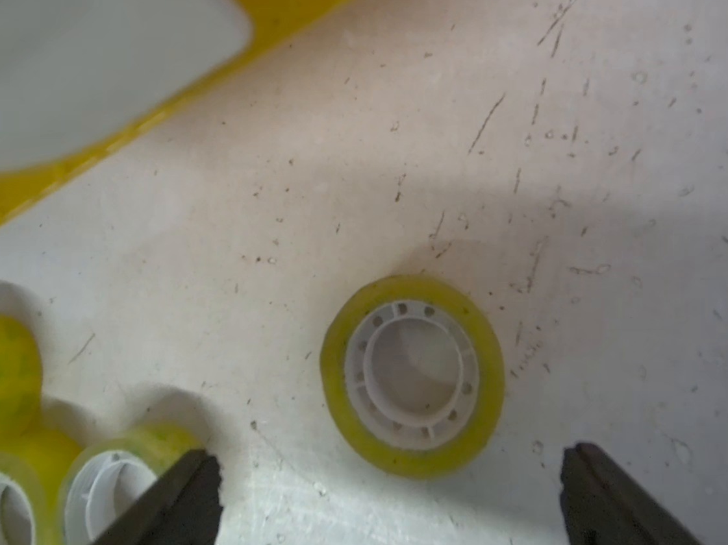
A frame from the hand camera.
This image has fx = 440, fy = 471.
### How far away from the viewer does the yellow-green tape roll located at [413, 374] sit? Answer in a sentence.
The yellow-green tape roll located at [413, 374] is at a depth of 13.1 cm.

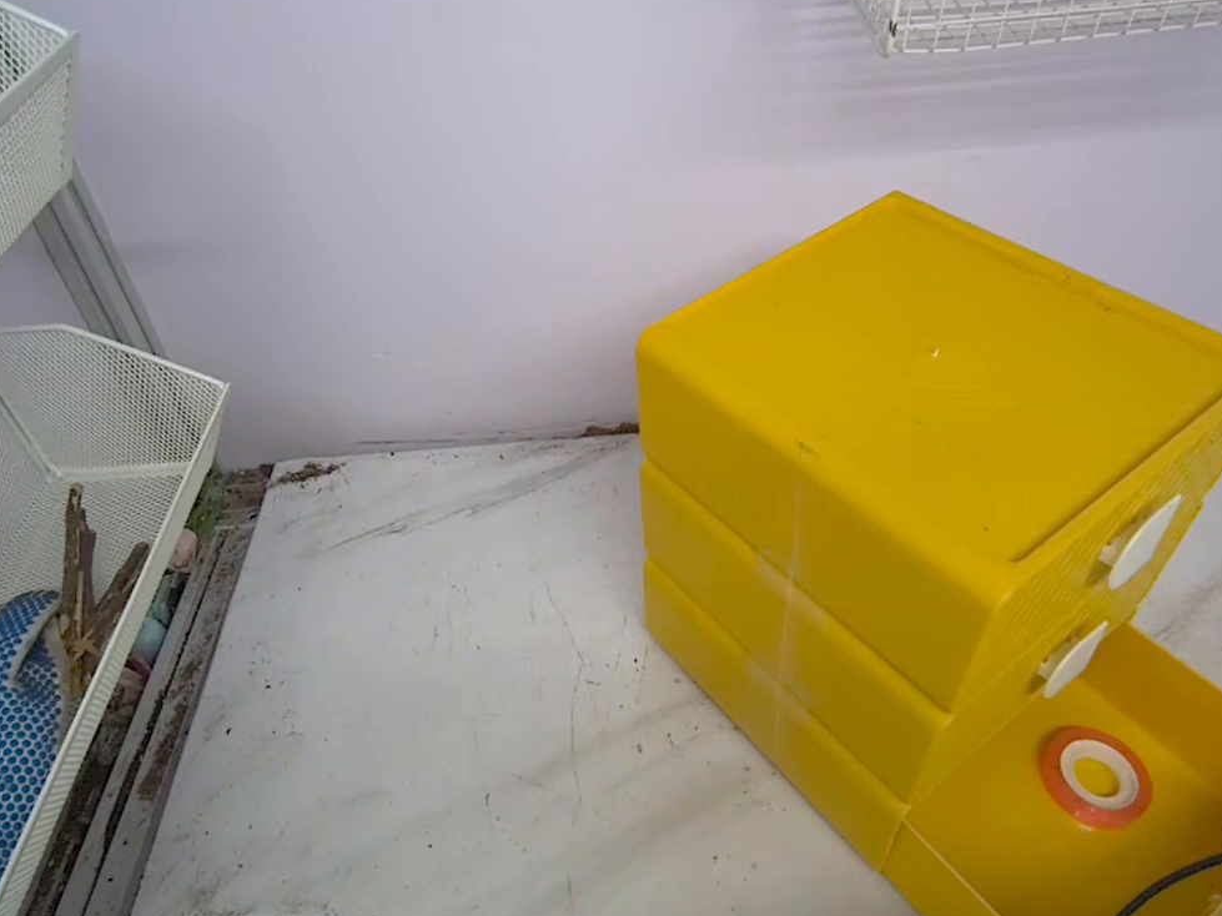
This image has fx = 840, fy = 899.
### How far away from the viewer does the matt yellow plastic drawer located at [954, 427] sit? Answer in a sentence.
The matt yellow plastic drawer located at [954, 427] is at a depth of 34.4 cm.

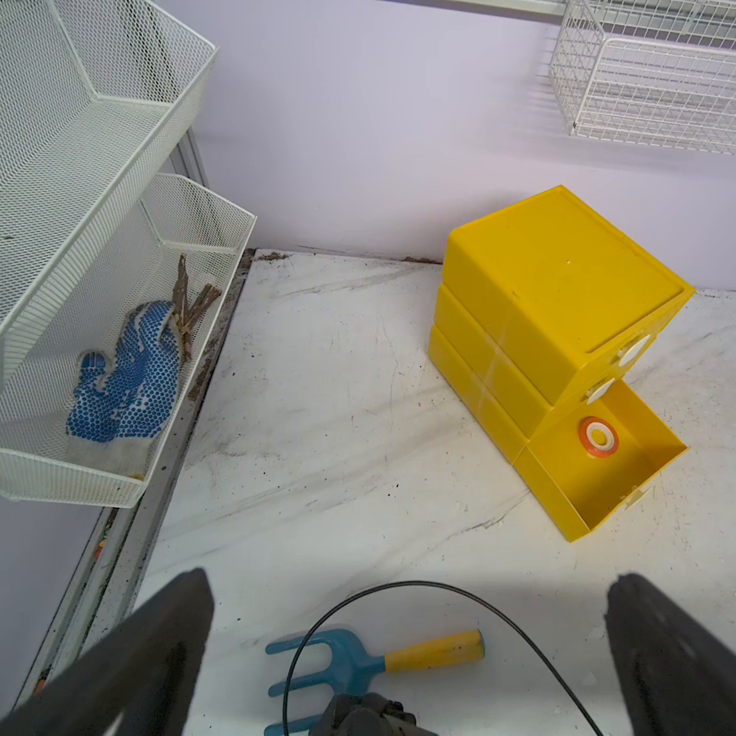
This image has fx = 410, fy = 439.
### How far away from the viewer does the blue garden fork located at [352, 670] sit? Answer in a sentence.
The blue garden fork located at [352, 670] is at a depth of 41.1 cm.

